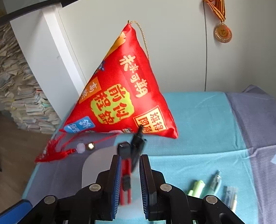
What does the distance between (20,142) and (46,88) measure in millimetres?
955

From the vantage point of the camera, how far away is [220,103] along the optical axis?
310 mm

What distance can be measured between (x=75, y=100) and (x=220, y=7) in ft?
2.32

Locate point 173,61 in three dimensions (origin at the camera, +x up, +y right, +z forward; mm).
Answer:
(186, 130, 520)

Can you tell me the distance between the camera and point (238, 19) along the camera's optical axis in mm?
345

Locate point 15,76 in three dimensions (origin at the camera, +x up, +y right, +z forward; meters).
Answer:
(0.262, -0.843, 0.765)

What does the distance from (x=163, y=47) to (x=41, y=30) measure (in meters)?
0.48

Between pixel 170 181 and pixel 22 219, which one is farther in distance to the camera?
pixel 170 181

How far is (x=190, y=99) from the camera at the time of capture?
1.109ft

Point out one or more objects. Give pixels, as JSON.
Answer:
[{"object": "black pen", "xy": [138, 141]}, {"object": "red knife", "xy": [124, 180]}]

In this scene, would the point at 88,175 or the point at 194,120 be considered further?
the point at 194,120

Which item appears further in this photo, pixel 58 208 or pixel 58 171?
pixel 58 171

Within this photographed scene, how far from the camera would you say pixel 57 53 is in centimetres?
50.3

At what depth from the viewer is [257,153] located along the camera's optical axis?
19.6cm

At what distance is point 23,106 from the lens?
98.5cm

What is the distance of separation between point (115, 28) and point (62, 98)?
42.7cm

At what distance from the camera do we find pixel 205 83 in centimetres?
55.3

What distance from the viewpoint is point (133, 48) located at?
219mm
